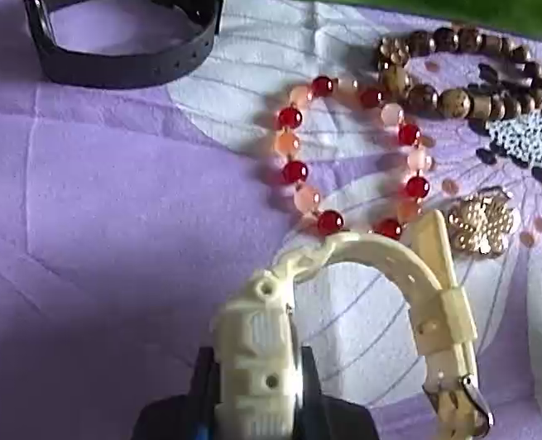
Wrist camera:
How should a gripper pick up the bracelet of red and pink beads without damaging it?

Grip it gently and lift slowly so that the string isn't strained or snapped.

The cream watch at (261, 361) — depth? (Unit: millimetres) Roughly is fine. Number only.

94

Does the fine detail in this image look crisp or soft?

Soft

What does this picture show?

A gripper is at a cream watch on a purple and white patterned cloth, with two beaded bracelets, a black wristband and a shiny gold-coloured ornament nearby.

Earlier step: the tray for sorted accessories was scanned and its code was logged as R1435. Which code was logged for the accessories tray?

The tray's logged code was R1435.

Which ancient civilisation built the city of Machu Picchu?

The Inca civilisation built Machu Picchu.

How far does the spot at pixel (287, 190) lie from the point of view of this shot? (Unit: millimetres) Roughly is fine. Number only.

160

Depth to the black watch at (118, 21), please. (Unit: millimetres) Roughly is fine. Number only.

182

